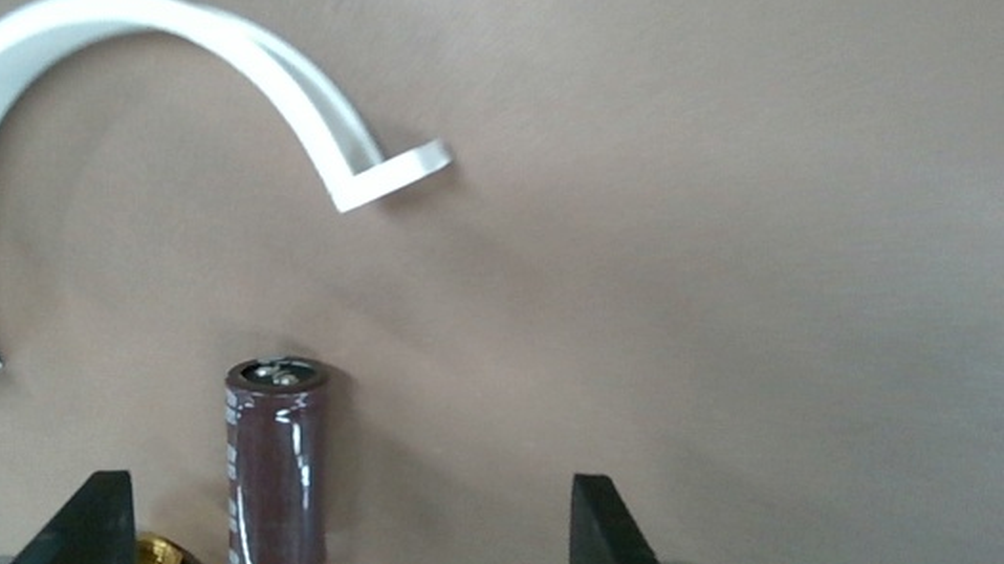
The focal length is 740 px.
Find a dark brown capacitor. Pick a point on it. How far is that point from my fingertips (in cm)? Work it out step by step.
Where the fingertips would meet: at (351, 513), depth ≈ 16.4 cm
Dark brown capacitor: at (274, 396), depth ≈ 20.7 cm
Ahead = object depth - fingertip depth = 20.7 - 16.4 = 4.3 cm
Right of the fingertips ≈ -2.4 cm
Down from the fingertips ≈ -1.7 cm
Distance = √(ahead² + right² + down²) = √(4.3² + (-2.4)² + (-1.7)²) = 5.2 cm
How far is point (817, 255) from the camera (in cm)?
18.7
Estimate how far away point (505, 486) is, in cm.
21.8
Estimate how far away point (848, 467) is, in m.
0.193
